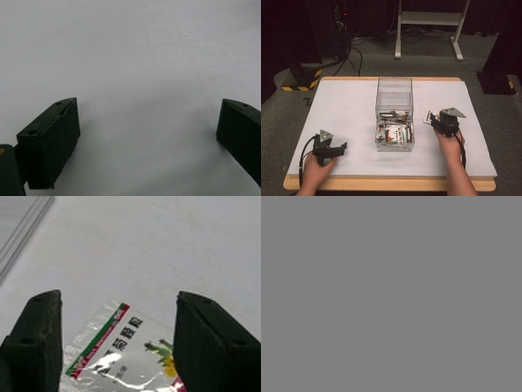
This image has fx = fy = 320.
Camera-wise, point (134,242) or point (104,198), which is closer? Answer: point (134,242)
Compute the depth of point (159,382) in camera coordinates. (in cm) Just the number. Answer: 17.4
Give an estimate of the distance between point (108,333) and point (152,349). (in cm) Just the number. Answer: 2.7
